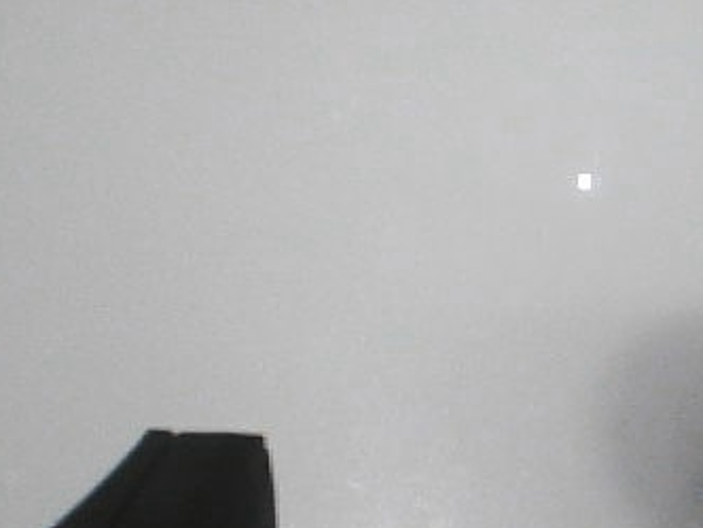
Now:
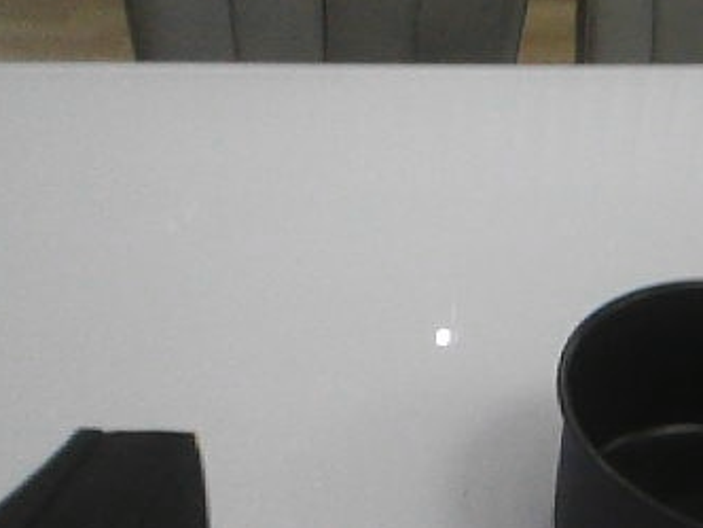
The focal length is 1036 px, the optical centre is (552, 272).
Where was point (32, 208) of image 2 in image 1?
[206, 90]
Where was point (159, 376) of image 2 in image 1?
[326, 274]
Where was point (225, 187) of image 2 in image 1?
[389, 75]
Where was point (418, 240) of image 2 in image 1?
[580, 143]
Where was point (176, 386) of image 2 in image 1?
[342, 287]
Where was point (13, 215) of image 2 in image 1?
[189, 96]
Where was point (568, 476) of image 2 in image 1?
out of view
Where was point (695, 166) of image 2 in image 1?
out of view
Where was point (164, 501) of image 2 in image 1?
on the gripper
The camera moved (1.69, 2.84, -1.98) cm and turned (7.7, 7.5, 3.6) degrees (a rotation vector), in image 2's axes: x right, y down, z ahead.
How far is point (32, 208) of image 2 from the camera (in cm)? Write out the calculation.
In image 1: (206, 90)
Lens distortion: small
Corrected for the turn = (206, 90) rotated by (-7.7, -7.5, -3.6) degrees = (46, 252)
Parallax in y = 252 - 208 = 44 px
Pixels from centre = 252 - 272 = -20 px
Depth = (focal length × move down - pixels from centre × move ahead) / parallax = (1036 × 2.84 - (-20) × (-1.98)) / 44 = (2942.24 - 39.6) / 44 = 2902.64 / 44 = 66.0 cm
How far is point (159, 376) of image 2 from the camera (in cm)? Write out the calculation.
In image 1: (326, 274)
Lens distortion: small
Corrected for the turn = (326, 274) rotated by (-7.7, -7.5, -3.6) degrees = (181, 436)
Parallax in y = 436 - 376 = 60 px
Pixels from centre = 436 - 272 = 164 px
Depth = (focal length × move down - pixels from centre × move ahead) / parallax = (1036 × 2.84 - 164 × (-1.98)) / 60 = (2942.24 - (-324.72)) / 60 = 3266.96 / 60 = 54.4 cm
